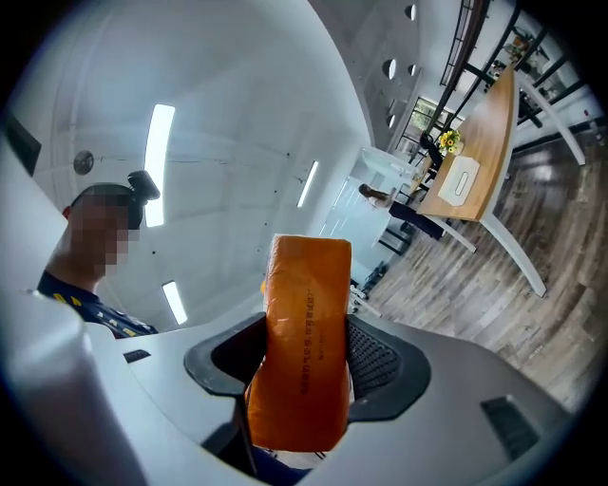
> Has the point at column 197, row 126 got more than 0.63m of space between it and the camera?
Yes.
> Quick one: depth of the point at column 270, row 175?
3.3m.
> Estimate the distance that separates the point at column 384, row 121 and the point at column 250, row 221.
6.2m.
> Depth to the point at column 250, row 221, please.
3.7m.
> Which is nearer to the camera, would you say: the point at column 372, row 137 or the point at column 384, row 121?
The point at column 372, row 137.
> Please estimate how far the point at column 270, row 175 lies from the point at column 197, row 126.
2.0m.
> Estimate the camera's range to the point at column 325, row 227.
4.7m.
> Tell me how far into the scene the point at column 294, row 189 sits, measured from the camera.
4.2m.
